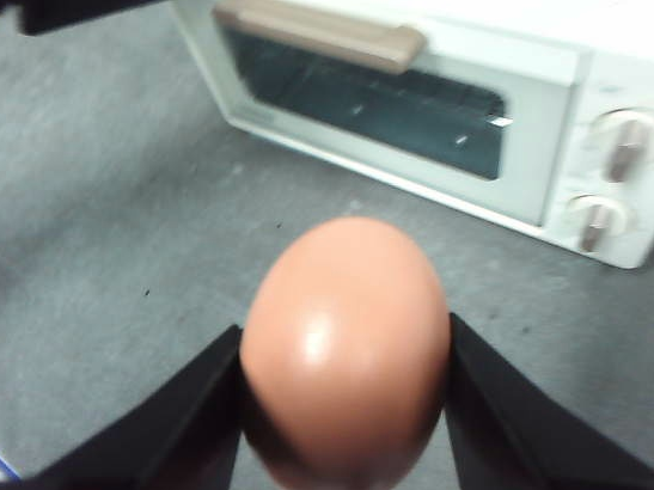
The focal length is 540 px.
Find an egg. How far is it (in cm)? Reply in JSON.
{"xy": [346, 343], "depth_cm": 9.4}
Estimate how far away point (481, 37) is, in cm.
27.5
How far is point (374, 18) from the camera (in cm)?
29.9
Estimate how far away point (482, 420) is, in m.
0.087
